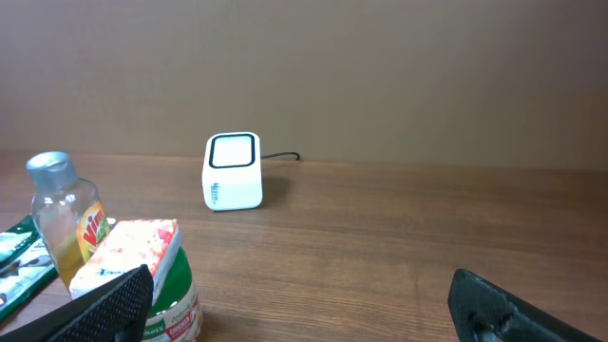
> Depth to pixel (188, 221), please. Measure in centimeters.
46 cm
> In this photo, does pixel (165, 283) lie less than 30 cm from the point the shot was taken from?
yes
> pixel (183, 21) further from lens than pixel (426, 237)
yes
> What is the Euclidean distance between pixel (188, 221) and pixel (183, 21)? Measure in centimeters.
37 cm
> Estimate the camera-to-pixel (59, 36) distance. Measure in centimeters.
62 cm
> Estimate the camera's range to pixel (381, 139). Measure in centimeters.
60 cm
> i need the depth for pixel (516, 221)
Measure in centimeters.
43 cm
